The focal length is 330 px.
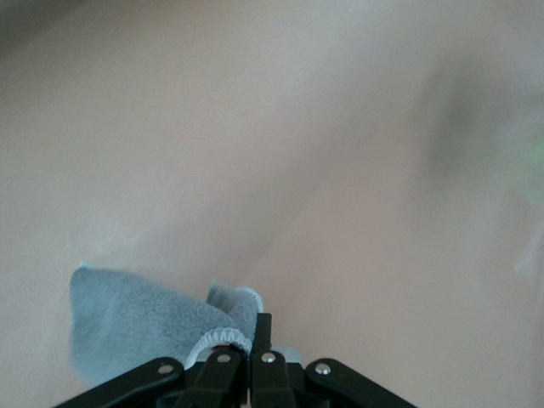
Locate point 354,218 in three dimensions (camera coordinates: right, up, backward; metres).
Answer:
(0.104, -0.015, -0.432)

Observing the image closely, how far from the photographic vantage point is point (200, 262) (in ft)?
1.160

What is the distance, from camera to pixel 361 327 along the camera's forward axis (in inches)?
15.78

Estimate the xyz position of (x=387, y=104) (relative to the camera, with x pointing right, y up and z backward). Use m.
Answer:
(0.171, 0.156, -0.497)

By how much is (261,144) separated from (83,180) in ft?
0.662

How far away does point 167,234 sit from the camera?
1.149 feet

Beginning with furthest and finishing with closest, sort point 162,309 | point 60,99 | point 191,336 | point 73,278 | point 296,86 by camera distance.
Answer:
1. point 296,86
2. point 60,99
3. point 73,278
4. point 162,309
5. point 191,336

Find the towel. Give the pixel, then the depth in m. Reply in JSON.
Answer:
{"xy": [137, 319], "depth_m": 0.242}

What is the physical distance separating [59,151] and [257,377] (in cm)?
33.3

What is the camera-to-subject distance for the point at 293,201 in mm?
409

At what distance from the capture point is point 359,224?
1.423 feet

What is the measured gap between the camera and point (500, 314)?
1.583 ft

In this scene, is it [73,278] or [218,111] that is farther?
[218,111]

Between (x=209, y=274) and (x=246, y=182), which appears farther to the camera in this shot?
(x=246, y=182)

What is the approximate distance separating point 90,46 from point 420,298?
1.669 ft

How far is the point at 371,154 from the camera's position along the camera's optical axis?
0.466 meters

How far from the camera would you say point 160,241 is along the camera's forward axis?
34.6 centimetres

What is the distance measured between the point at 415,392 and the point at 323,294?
0.562 ft
